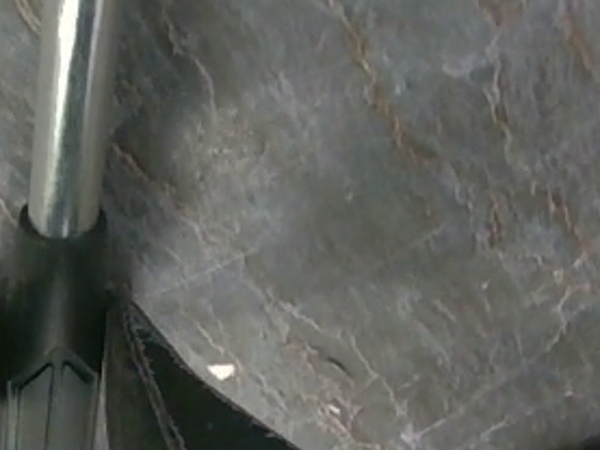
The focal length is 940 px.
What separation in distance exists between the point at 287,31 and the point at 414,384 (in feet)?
0.246

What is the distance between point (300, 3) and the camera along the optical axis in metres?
0.122

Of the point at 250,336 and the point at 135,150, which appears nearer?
the point at 135,150

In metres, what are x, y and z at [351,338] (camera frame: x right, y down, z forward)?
(0.008, 0.019, 0.163)

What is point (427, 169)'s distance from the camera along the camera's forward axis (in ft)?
0.472

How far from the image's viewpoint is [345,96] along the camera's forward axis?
13.3cm

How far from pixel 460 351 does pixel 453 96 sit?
0.169 feet

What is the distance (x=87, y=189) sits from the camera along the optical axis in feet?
0.408

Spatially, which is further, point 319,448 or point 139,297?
point 319,448

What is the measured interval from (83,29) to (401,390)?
9.3cm

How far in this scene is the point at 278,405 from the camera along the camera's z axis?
0.168 m

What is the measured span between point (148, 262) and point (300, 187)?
26 mm

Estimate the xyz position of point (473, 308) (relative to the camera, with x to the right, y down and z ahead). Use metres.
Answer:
(0.027, 0.013, 0.164)

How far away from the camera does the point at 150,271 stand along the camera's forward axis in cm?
14.4

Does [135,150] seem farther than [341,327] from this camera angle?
No

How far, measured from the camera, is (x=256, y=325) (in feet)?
0.513

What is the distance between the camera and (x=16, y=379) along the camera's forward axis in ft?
0.453

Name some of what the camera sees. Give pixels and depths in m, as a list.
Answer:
- bright metal shaft [87,14]: 0.108 m
